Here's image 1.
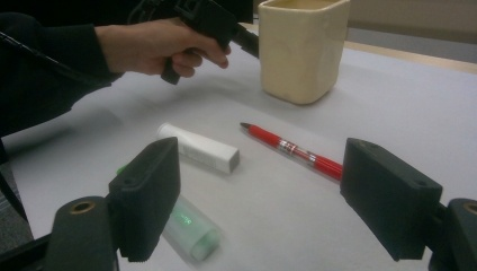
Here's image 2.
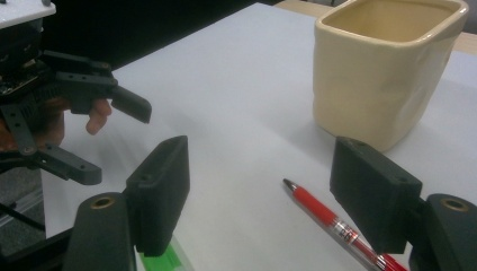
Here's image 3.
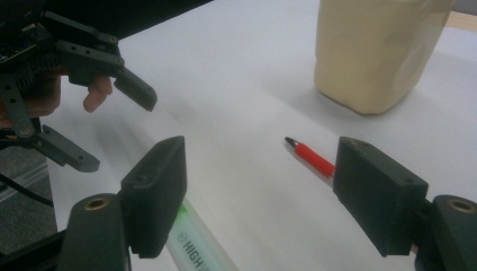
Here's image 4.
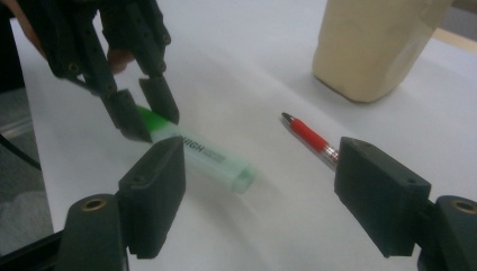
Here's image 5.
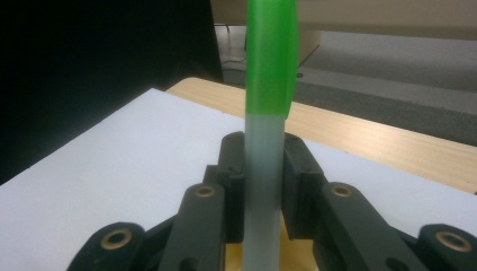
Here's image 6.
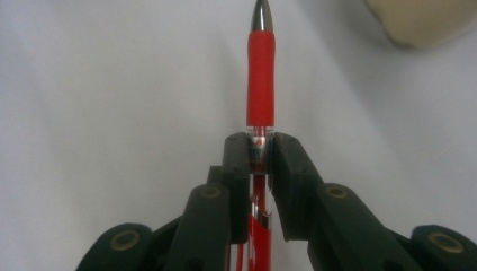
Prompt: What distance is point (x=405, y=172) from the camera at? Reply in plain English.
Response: Approximately 14.0 cm.

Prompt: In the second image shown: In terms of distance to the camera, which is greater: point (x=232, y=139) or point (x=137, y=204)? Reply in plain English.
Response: point (x=232, y=139)

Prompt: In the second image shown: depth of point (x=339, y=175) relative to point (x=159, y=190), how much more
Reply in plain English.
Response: Around 2.8 cm deeper.

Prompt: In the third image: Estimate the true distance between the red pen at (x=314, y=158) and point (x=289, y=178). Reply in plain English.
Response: Approximately 2.7 cm.

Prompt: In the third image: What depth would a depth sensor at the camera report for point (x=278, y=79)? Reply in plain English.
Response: Estimated at 30.3 cm.

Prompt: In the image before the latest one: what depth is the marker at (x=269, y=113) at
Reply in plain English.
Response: Depth: 8.1 cm.

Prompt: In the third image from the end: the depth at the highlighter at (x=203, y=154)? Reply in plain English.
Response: 16.4 cm from the camera.

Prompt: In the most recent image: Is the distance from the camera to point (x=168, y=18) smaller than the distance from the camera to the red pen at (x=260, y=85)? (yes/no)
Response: no

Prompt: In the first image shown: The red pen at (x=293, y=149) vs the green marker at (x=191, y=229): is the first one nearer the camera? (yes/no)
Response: no

